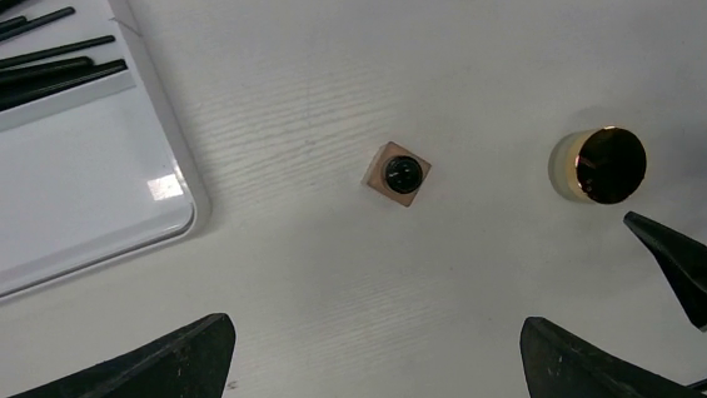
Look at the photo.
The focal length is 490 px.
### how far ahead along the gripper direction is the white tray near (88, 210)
17 centimetres.

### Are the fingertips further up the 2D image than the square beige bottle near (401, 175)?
No.

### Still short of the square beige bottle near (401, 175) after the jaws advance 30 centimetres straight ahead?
No.

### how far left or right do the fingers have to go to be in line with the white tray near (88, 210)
21 centimetres left.

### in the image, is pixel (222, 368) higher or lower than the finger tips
Lower.

